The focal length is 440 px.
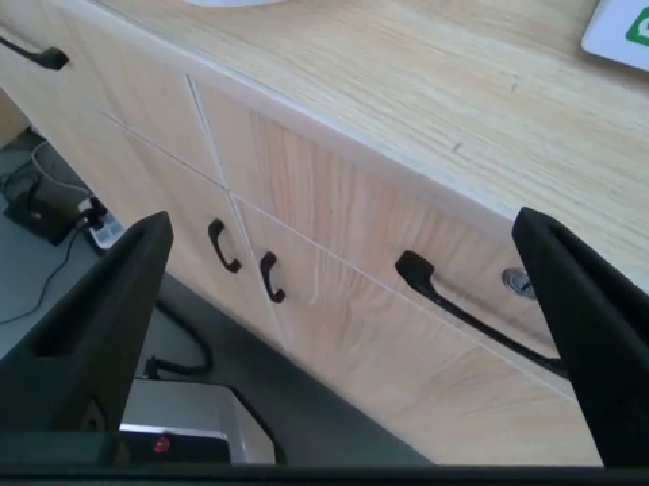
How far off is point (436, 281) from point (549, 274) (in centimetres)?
23.9

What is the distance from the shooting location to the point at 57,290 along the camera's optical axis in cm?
120.7

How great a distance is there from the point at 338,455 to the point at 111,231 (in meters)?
0.88

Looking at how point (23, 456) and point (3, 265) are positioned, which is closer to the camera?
point (23, 456)

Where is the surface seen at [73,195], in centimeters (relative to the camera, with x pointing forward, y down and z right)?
(132.7, -14.8, -77.5)

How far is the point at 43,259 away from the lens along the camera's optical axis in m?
1.25

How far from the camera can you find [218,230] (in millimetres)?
576

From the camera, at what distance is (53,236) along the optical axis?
4.117ft

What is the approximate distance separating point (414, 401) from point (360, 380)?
0.461ft

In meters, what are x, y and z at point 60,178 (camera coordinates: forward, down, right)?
(1.352, -0.203, -0.834)

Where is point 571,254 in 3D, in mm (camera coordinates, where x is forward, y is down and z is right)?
(105, 3, 58)

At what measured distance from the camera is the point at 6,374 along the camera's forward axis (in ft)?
0.22

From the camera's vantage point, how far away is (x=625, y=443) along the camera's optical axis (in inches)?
3.16

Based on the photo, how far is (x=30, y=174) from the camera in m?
1.35

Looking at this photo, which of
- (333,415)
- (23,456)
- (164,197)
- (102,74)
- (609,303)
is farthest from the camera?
(333,415)

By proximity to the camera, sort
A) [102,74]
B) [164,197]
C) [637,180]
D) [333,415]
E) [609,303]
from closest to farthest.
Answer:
[609,303], [637,180], [102,74], [164,197], [333,415]

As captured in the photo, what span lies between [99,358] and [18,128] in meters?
1.70

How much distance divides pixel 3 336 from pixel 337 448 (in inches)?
36.61

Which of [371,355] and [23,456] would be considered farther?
[371,355]

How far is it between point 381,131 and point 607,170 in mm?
114

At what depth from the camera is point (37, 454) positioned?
0.06 metres

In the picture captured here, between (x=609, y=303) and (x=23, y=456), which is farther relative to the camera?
(x=609, y=303)

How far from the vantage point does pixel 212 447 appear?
0.84m
